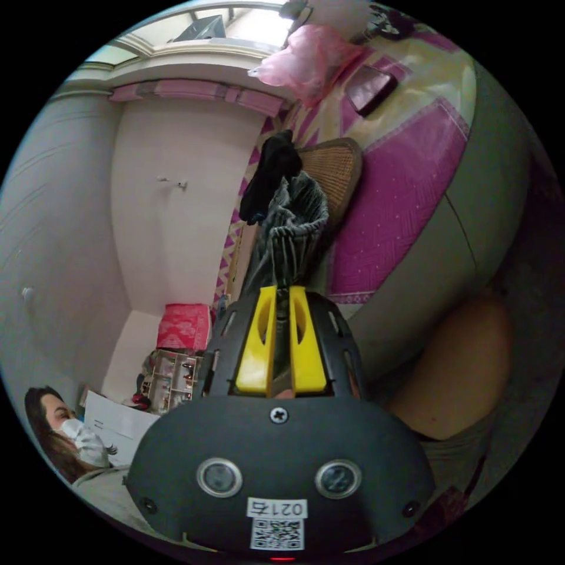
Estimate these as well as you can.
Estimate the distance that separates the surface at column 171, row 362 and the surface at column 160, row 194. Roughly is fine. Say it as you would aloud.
Two hundred eighty-four centimetres.
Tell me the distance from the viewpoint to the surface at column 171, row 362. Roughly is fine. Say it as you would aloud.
Two hundred fifty-six centimetres.
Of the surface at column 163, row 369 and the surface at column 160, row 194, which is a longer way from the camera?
The surface at column 163, row 369.
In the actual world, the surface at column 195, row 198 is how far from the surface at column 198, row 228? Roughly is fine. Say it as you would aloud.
Forty-two centimetres.
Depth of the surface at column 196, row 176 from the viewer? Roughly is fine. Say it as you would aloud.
One hundred fifty-eight centimetres.
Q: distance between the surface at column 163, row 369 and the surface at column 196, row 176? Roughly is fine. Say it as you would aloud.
Three hundred nineteen centimetres.
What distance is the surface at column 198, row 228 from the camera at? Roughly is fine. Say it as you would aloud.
Two hundred seven centimetres.
